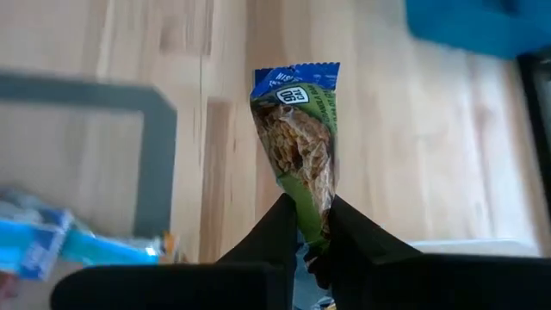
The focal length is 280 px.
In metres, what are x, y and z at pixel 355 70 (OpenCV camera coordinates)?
(0.082, -0.093, 0.302)

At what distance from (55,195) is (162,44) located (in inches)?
5.76

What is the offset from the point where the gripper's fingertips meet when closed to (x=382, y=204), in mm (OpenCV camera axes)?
(91, 29, 167)

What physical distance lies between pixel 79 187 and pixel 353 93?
258 millimetres

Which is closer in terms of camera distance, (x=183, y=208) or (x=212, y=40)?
(x=183, y=208)

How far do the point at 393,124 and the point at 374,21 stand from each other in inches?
5.02

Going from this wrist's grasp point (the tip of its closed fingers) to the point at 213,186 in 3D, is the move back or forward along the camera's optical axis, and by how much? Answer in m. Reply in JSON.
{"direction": "forward", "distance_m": 0.123}

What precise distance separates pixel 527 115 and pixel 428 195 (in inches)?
8.43

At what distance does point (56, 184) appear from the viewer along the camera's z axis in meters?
0.199

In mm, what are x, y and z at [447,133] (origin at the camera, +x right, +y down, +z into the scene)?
(194, -26, 322)

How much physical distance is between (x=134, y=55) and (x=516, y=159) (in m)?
0.446

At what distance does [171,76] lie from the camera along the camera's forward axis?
241 mm

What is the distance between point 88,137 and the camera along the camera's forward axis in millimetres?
212

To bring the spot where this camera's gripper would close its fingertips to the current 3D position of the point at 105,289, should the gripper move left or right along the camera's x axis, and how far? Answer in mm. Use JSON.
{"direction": "left", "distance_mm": 33}

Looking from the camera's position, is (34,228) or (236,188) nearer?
(34,228)

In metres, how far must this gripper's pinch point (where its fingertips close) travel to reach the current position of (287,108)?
0.040

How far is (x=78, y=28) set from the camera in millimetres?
227

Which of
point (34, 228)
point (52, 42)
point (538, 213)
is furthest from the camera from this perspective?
point (538, 213)

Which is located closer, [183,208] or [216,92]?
[183,208]

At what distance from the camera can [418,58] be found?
1.098ft

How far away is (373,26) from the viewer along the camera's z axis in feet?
1.064

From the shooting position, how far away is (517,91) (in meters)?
0.377

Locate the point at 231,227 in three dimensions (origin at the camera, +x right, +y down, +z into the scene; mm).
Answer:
(-40, 59, 229)

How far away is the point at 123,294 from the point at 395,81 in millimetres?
334

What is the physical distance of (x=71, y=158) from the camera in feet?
0.675

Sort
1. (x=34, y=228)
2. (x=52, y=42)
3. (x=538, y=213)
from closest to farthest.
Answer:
(x=34, y=228), (x=52, y=42), (x=538, y=213)

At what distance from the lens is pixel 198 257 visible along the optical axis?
217 mm
